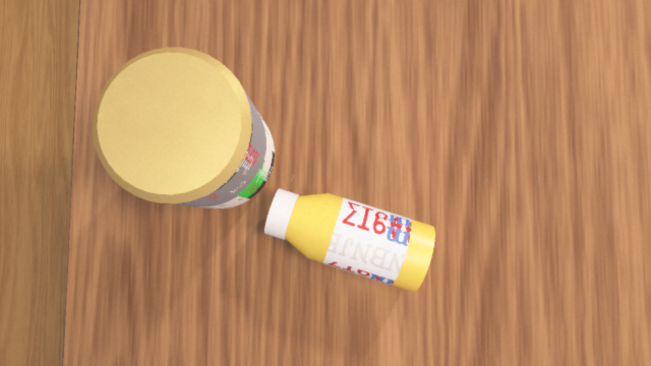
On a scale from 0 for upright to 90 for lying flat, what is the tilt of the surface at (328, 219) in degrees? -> 74 deg
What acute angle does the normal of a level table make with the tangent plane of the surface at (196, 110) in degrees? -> 90 deg
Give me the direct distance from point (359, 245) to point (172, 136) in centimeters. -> 12.4 cm
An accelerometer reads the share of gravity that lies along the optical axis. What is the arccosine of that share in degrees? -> 4 deg
